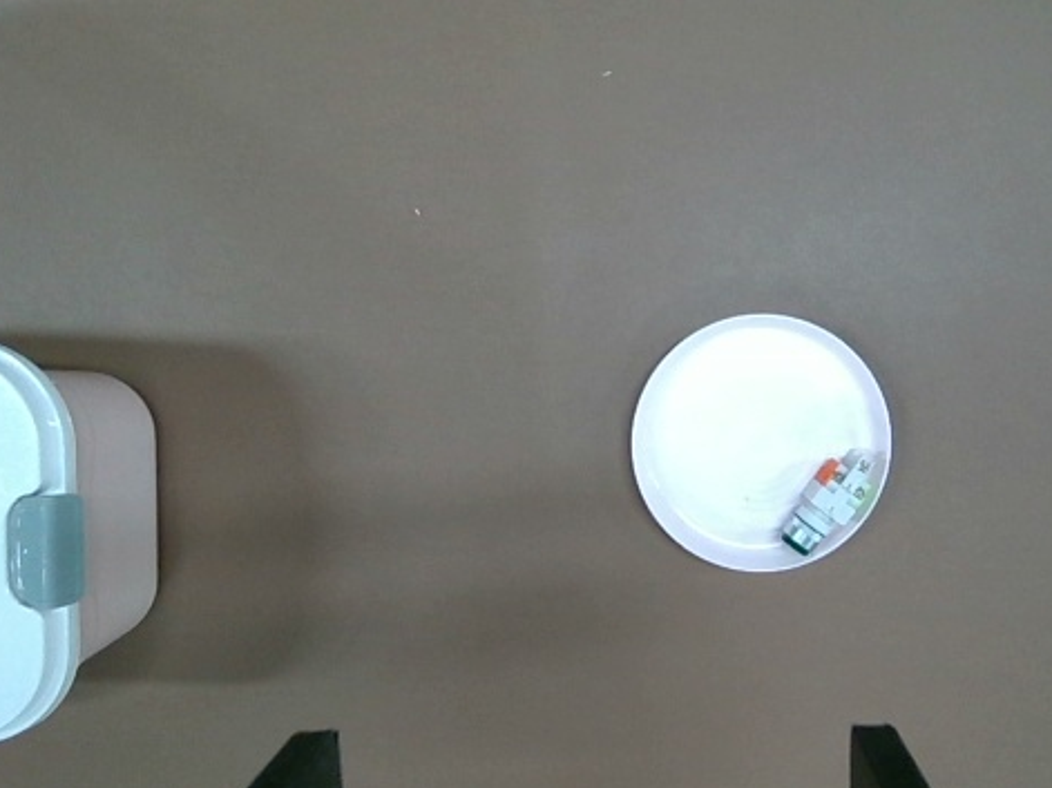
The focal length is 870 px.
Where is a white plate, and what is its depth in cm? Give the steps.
Pixel: (760, 398)
Endpoints: (633, 443), (890, 443)
Apparent size = 890 - 633 = 257 px
Real size ≈ 18.3 cm
Distance from the camera = focal length * real size / apparent size = 870 * 18.3 / 257 = 61.9 cm
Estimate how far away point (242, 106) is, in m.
0.617
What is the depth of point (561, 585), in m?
0.642
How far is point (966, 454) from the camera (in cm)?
63.0
